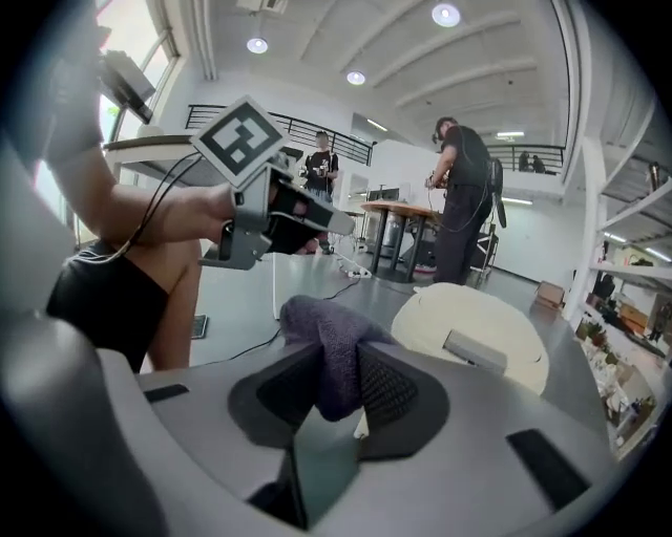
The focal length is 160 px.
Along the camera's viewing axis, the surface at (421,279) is 1.805 meters out.
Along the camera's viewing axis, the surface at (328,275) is 1.506 meters out.
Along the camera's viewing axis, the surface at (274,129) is 0.101 meters out.
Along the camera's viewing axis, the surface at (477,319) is 0.159 meters out.
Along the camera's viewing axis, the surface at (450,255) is 1.058 meters out.
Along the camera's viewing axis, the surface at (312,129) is 4.175 meters out.
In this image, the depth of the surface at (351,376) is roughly 0.092 meters.
